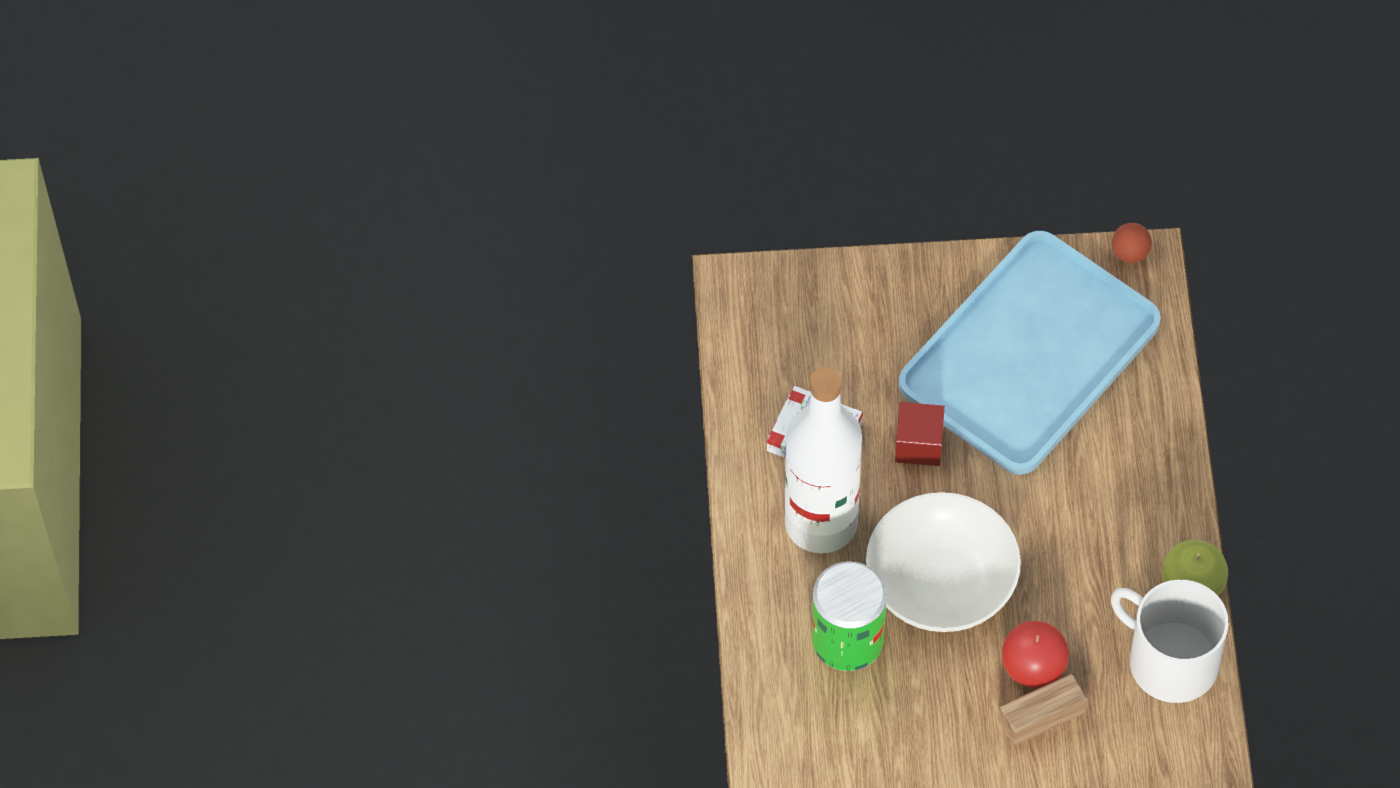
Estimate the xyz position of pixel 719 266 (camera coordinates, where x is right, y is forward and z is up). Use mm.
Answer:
(21, 4747, 137)

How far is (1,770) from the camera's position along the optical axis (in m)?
5.492

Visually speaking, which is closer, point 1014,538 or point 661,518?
point 1014,538

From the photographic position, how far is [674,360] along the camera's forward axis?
5.764m

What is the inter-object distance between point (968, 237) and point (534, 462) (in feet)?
2.163

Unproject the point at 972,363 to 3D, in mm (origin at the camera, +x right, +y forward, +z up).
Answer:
(289, 4683, 32)

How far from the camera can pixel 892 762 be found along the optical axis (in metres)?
4.466

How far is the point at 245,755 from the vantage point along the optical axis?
5.498 m

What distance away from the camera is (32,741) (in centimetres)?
551.0

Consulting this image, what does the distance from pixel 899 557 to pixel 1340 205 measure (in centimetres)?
150.9

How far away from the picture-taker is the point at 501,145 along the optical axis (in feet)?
19.439

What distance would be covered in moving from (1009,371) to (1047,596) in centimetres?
26.5

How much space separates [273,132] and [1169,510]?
1.772 m

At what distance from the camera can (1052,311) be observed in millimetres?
4713

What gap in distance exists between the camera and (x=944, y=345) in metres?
4.694

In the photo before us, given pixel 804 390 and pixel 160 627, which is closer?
pixel 804 390

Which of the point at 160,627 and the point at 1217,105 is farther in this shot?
the point at 1217,105
